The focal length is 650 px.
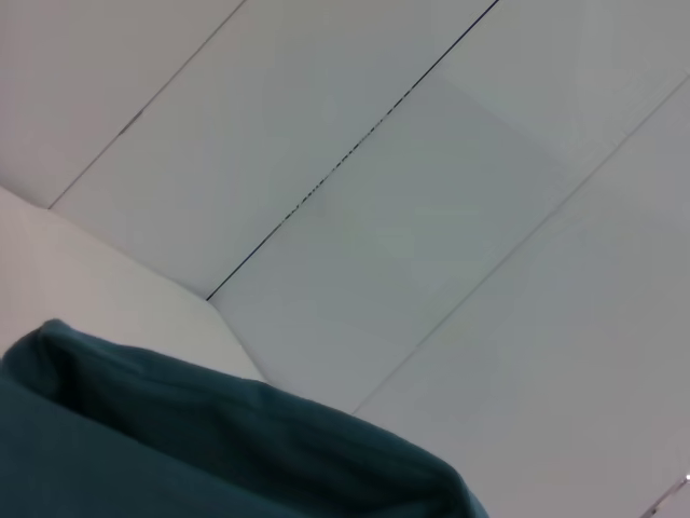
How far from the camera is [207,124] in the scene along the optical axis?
1.065 metres

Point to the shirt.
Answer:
(217, 454)

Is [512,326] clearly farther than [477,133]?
No

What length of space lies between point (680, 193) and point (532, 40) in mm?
398

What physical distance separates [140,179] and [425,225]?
48.5 centimetres

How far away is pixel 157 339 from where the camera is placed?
911mm

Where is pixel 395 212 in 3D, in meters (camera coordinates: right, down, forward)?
(0.104, -0.094, 1.196)

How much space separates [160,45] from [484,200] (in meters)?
0.571

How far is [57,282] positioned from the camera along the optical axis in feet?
2.645

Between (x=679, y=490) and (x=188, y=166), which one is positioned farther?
(x=188, y=166)

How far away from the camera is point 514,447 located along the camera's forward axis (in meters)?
0.936

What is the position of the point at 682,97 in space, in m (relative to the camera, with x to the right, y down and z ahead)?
(0.533, -0.257, 1.025)

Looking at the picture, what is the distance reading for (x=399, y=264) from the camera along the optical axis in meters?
1.152

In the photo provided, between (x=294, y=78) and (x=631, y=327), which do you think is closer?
(x=631, y=327)

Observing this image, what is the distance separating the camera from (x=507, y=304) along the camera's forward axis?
1032mm

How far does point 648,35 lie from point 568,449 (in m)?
0.682

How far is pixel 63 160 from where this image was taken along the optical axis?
0.961m

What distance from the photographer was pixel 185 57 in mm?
977
